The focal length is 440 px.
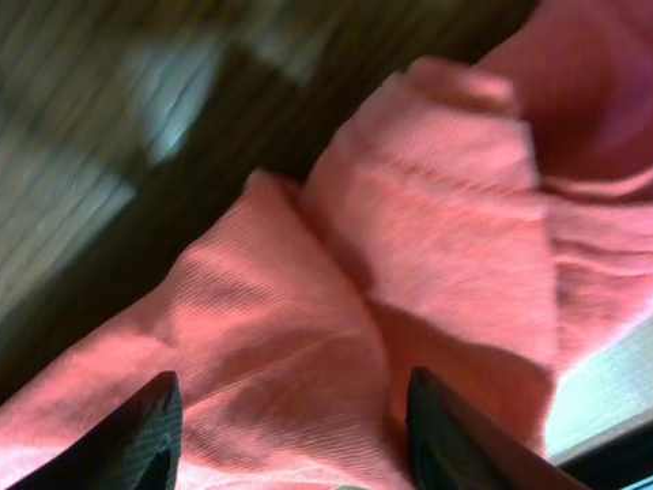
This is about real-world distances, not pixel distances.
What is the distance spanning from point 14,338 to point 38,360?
0.037 ft

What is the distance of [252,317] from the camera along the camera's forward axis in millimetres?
94

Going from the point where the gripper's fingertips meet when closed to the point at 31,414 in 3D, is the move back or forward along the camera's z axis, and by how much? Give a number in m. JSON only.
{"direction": "forward", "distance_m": 0.026}

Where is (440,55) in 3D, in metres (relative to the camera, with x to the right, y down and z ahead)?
(0.025, -0.043, 0.101)

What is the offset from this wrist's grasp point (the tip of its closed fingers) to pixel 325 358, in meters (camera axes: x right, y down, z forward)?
(0.008, -0.011, -0.002)

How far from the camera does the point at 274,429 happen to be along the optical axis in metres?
0.093

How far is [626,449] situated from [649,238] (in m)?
0.243

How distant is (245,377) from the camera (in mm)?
95

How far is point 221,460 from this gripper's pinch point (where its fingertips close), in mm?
21

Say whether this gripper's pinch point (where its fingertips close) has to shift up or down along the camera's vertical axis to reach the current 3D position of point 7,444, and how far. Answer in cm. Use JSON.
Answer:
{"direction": "down", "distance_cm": 2.5}

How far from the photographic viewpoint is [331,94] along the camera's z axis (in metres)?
0.101

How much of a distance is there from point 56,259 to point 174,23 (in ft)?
0.223

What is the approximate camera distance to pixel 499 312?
0.320 feet

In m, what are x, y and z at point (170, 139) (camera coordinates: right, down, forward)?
(-0.036, -0.024, 0.099)

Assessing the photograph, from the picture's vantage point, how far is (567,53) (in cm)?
9.0

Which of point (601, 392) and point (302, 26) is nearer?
point (302, 26)

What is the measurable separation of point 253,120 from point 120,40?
32 mm

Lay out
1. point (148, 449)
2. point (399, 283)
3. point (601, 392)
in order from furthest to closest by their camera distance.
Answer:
point (601, 392)
point (399, 283)
point (148, 449)

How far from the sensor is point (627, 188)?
0.262ft

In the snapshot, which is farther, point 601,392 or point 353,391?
point 601,392

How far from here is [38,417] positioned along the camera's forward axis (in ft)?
0.397

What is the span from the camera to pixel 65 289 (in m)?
0.117

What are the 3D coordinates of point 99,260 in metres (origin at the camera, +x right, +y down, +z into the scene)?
(-0.061, 0.004, 0.114)

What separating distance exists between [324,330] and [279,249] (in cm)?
1.9

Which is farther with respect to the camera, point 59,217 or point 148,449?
point 59,217

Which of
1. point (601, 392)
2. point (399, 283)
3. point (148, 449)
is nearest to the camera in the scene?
point (148, 449)

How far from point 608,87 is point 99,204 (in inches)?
4.42
